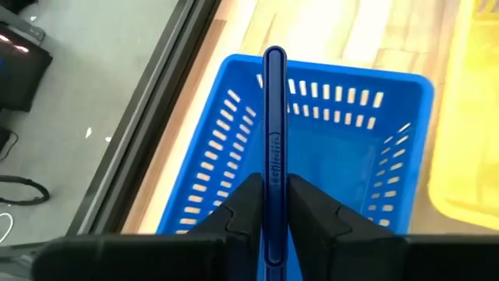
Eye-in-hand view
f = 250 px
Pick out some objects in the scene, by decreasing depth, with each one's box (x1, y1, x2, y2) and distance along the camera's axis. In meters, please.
1. blue plastic basket: [157, 55, 433, 233]; 0.168 m
2. yellow plastic basket: [429, 0, 499, 230]; 0.140 m

